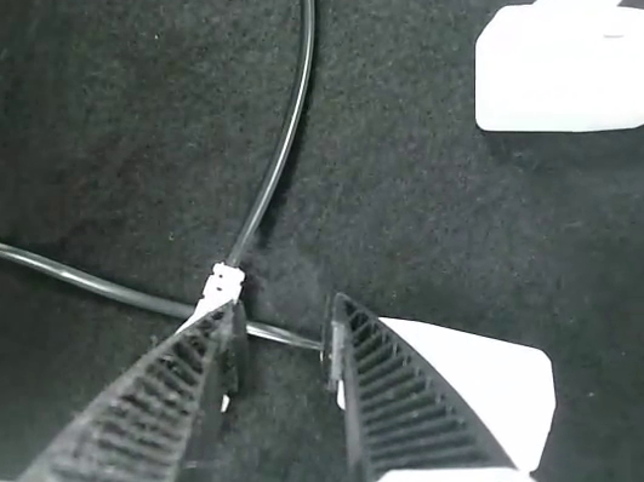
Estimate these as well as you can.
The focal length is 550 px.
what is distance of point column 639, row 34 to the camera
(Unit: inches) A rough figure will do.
Looks like 5 in.
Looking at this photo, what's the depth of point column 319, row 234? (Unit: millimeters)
It's 162 mm away.
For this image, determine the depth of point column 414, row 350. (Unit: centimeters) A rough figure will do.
Maybe 11 cm.
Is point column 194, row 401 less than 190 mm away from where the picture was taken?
Yes
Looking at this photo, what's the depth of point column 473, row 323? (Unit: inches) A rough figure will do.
It's about 6 in away.
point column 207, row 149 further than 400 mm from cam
No
